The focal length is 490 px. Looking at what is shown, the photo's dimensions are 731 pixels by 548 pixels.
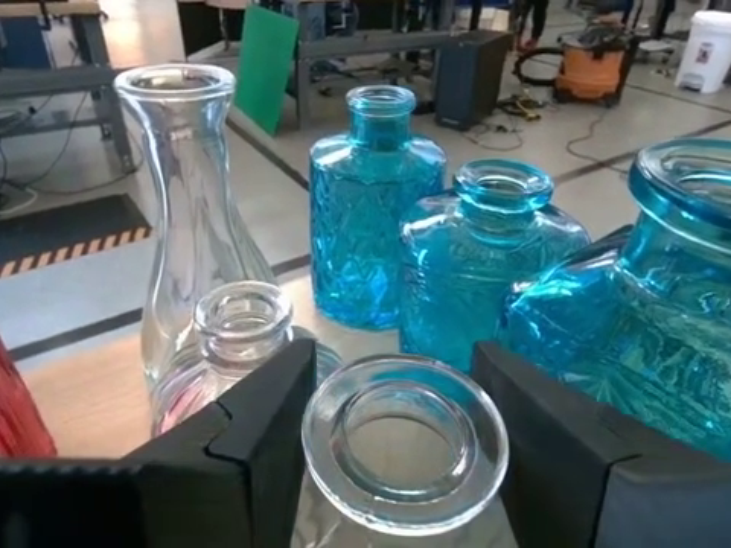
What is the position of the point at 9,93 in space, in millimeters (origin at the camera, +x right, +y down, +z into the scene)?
(-1755, -890, 2382)

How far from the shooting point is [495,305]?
0.161m

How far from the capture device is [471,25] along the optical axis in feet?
12.326

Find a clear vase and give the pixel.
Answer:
(402,443)

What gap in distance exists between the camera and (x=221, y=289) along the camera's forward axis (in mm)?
139

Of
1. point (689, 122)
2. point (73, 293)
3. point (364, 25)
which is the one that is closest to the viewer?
point (73, 293)

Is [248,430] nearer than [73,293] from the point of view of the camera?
Yes

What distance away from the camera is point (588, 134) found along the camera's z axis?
3583 mm

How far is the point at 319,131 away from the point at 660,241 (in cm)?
343.9

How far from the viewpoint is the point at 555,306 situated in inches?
4.80

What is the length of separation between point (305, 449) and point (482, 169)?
123 millimetres

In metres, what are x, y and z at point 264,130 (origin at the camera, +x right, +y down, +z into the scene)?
(-0.695, -0.984, 3.371)

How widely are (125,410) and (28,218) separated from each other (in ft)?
8.368

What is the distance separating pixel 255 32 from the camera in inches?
130.42

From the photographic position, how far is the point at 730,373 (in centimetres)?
10.0

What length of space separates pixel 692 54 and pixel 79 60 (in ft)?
16.322

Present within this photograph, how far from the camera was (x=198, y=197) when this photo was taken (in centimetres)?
16.0

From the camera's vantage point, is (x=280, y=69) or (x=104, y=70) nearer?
(x=104, y=70)
